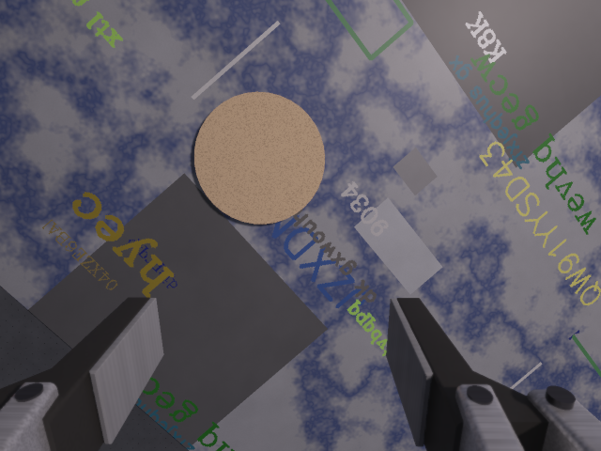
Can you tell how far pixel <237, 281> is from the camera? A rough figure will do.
around 27 cm

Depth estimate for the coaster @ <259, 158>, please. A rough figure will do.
around 26 cm

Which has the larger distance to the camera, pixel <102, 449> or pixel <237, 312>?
pixel <102, 449>

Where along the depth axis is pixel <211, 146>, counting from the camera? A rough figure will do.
around 25 cm

